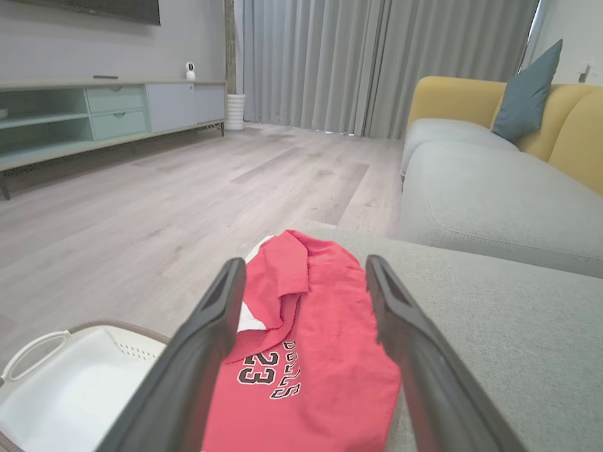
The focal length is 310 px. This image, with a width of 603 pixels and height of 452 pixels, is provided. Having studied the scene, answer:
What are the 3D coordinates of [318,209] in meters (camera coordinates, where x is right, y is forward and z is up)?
(0.088, 1.557, 0.083)

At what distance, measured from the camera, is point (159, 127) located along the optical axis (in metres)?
2.25

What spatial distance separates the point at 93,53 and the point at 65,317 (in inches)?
79.67

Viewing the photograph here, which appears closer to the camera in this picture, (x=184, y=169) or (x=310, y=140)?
(x=184, y=169)

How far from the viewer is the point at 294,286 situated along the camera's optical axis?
28.3 cm

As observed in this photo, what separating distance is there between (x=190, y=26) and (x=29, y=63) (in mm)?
1527

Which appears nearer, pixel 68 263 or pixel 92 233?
pixel 68 263

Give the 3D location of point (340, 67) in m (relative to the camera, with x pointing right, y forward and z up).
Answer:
(0.448, 3.546, 1.806)

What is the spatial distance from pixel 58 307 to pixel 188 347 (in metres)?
1.00

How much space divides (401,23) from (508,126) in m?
2.16

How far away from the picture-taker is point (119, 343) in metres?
0.57

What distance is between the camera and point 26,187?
1.57 metres

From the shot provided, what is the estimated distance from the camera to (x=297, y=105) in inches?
152.38

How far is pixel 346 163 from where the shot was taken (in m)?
2.44

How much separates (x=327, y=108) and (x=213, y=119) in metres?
1.50

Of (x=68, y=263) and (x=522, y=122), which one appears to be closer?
(x=68, y=263)

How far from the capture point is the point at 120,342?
574 millimetres

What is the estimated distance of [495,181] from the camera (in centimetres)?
85.2

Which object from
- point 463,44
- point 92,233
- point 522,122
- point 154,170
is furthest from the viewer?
point 463,44

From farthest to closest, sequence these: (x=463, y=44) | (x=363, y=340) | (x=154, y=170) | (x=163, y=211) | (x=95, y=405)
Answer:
(x=463, y=44) > (x=154, y=170) > (x=163, y=211) > (x=95, y=405) > (x=363, y=340)

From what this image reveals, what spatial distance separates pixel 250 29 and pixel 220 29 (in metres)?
0.62

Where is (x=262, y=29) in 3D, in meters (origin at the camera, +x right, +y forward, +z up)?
(-0.461, 3.671, 2.313)

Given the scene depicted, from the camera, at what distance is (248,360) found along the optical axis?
265 millimetres
